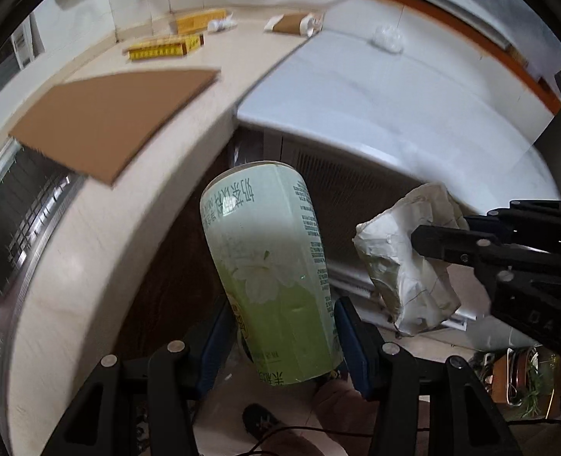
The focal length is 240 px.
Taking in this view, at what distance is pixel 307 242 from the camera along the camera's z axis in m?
0.093

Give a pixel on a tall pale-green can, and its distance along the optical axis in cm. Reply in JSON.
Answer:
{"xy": [278, 274], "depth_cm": 8.7}

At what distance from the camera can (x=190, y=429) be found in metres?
0.041

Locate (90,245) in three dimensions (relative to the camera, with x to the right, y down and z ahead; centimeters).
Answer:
(-12.4, 0.9, 11.8)

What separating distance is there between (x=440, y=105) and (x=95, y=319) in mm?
449

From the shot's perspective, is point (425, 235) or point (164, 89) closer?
point (425, 235)

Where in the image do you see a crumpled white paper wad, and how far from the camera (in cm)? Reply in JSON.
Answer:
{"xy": [405, 267], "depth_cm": 10.2}

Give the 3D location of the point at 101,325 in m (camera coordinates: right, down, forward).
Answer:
(-0.116, 0.061, 0.112)

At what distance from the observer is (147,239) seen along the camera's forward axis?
15.0 centimetres

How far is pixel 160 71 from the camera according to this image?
0.748 ft

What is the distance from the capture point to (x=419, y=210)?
0.375 feet

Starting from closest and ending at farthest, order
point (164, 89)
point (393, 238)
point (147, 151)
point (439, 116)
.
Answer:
point (393, 238)
point (147, 151)
point (164, 89)
point (439, 116)

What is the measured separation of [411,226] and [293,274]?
7.2 centimetres

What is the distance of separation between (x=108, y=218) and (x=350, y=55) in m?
0.396

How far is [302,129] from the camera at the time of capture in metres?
0.187

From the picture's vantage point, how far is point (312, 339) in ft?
0.286

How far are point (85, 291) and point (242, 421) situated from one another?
2.675 feet

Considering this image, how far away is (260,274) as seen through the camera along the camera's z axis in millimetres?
87

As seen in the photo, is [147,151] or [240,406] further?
[240,406]
